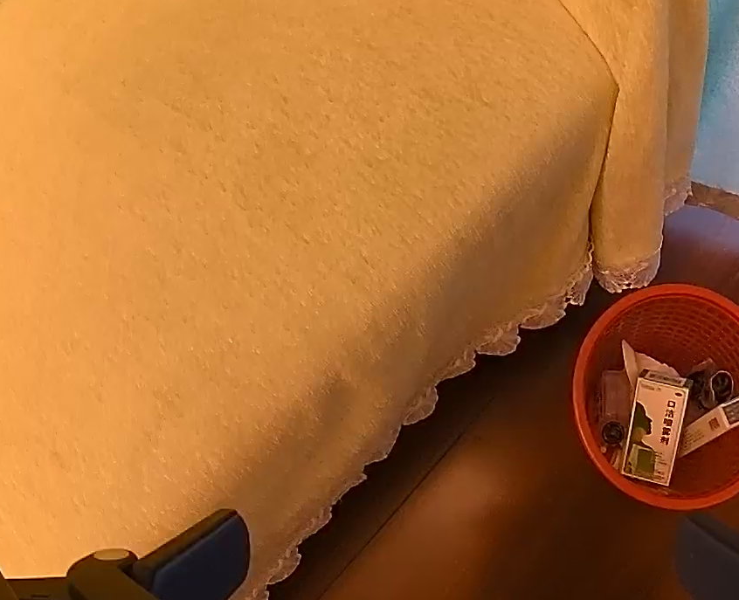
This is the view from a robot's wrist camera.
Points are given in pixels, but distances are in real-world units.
### Measure how far the spot at (602, 70) and the spot at (632, 248) are from each other.
Roughly 18.2 cm

### Which one is more distant from the lens: the spot at (673, 369) or the spot at (231, 288)?
The spot at (673, 369)

### Please tell me the depth of the spot at (155, 23) as seen from the camera.
Roughly 46.0 cm

